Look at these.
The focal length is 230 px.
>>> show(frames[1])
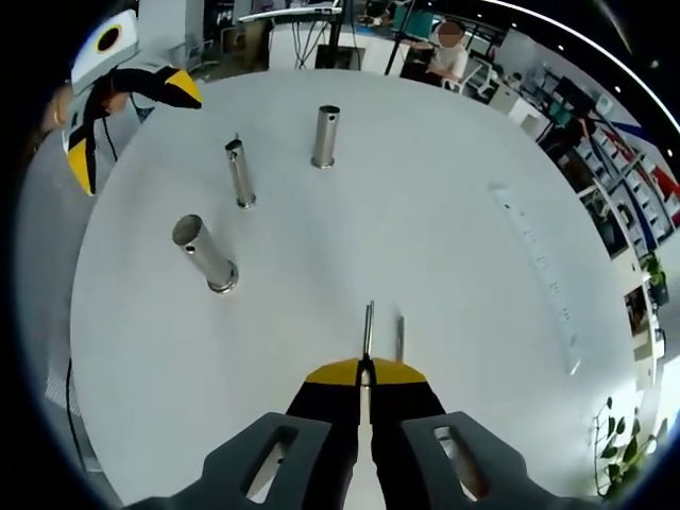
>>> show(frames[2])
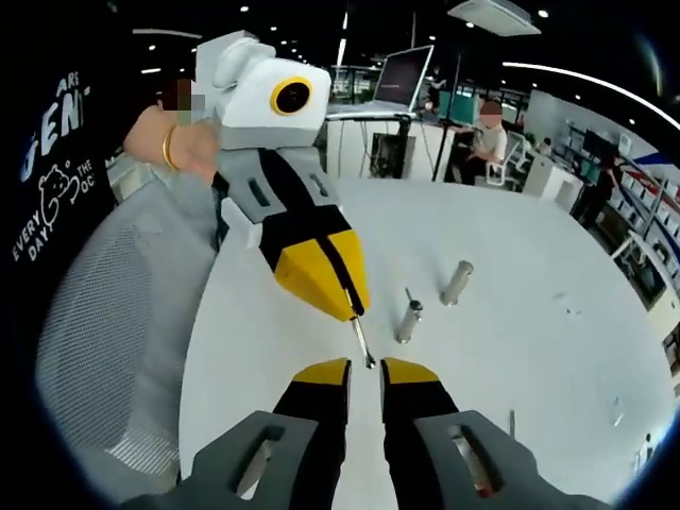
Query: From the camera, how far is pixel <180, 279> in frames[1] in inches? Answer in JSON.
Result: {"value_in": 5.5}
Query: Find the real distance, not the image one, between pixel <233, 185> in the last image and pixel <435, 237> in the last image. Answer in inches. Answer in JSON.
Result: {"value_in": 13.8}
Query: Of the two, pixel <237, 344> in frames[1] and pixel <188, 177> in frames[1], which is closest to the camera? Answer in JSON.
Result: {"value": "pixel <237, 344> in frames[1]"}
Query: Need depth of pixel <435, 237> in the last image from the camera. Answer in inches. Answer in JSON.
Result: {"value_in": 15.2}
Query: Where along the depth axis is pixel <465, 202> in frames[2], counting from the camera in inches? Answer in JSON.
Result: {"value_in": 20.3}
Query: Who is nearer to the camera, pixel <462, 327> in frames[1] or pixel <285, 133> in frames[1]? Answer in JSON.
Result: {"value": "pixel <462, 327> in frames[1]"}
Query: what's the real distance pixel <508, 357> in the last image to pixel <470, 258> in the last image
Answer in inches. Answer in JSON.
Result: {"value_in": 7.3}
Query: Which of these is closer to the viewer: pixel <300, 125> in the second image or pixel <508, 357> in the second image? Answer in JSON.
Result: {"value": "pixel <300, 125> in the second image"}
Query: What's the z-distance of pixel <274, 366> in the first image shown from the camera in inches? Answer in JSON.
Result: {"value_in": 5.1}
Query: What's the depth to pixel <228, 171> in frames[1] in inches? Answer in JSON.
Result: {"value_in": 7.8}
